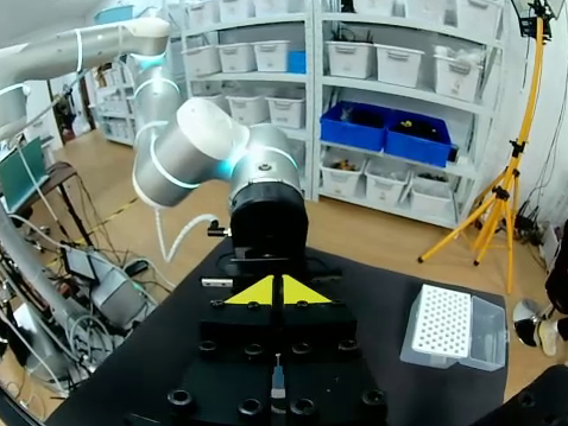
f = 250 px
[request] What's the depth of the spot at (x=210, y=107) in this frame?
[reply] It's about 30.6 centimeters away.
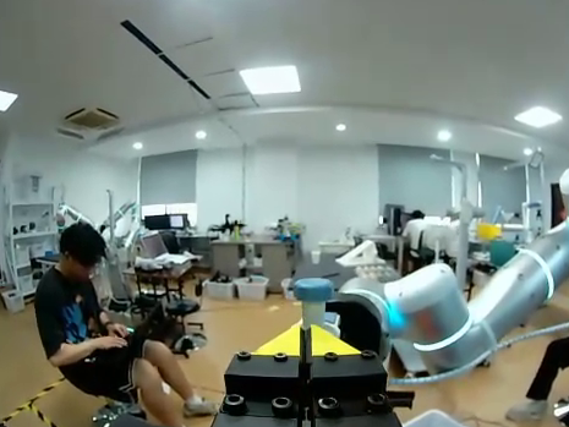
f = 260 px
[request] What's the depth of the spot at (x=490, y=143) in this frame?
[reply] It's about 364.9 centimeters away.
